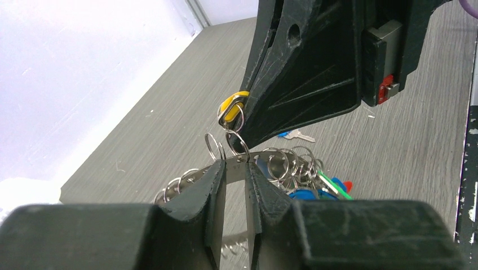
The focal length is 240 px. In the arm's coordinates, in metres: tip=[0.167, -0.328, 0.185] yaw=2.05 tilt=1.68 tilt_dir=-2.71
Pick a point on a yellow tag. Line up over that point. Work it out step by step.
Yellow tag: at (243, 94)
Spot straight below the gripper: (235, 166)
Gap right in the image ≈ 0.021 m
Gap up in the image ≈ 0.019 m
Image right, in the arm's axes = (cos(yaw), sin(yaw)) = (cos(2.05), sin(2.05)) = (-0.461, 0.887)
Image up, in the arm's axes = (-sin(yaw), cos(yaw)) = (-0.887, -0.461)
Move = gap right · image right + gap up · image up = 0.021 · (-0.461, 0.887) + 0.019 · (-0.887, -0.461) = (-0.027, 0.010) m
New position = tip + move = (0.167, -0.328) + (-0.027, 0.010) = (0.140, -0.318) m
Distance to move = √((-0.027)² + 0.010²) = 0.029 m
Lined up before moving (within 0.02 m)? 0.029 ≥ 0.02, so no
